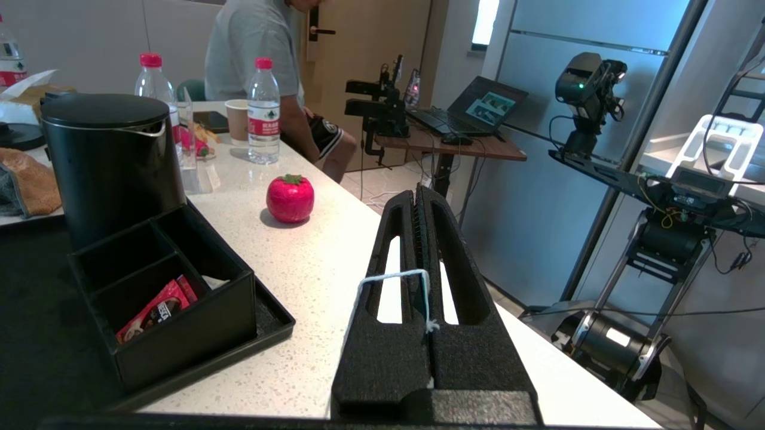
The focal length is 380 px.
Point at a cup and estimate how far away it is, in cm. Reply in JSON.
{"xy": [235, 105], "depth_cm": 86.9}
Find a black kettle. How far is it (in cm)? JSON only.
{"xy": [107, 129], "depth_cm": 38.5}
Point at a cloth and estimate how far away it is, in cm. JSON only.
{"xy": [30, 197], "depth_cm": 54.6}
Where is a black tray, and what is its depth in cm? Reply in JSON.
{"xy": [60, 381], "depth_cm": 32.7}
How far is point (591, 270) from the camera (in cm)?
145.1
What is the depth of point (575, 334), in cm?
101.7
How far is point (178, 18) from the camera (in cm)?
182.7
